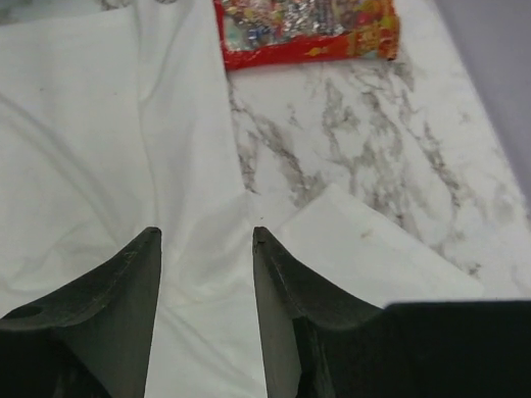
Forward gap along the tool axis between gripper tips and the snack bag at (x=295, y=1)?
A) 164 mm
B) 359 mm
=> B)
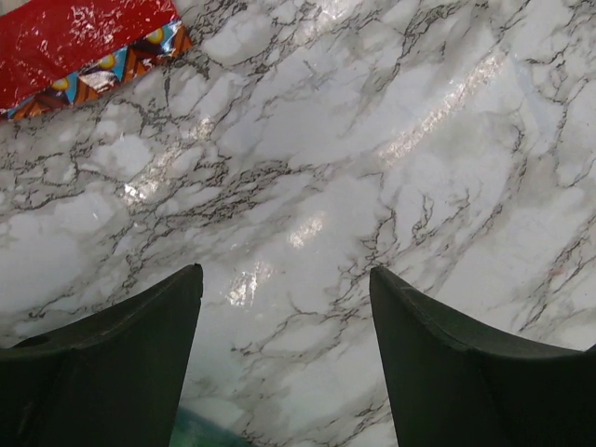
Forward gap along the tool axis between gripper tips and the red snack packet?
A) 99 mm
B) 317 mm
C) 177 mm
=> A)
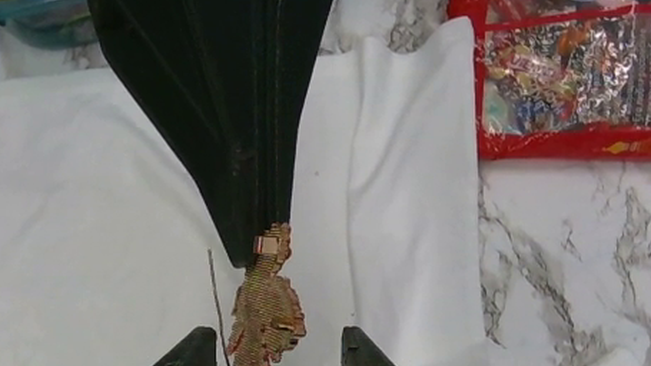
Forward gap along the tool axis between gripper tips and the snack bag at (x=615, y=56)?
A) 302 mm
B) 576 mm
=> A)
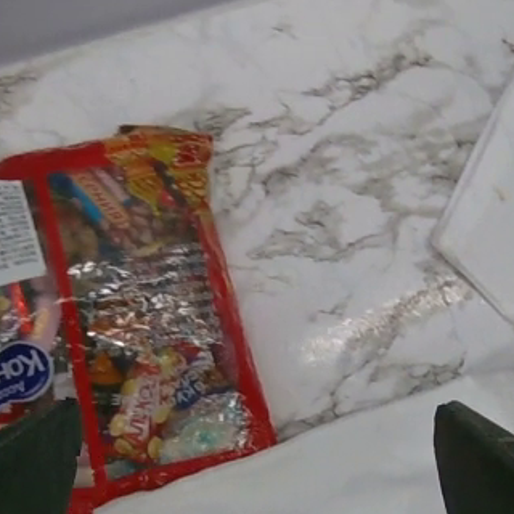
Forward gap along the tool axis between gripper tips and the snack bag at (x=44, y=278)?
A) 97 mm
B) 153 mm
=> B)
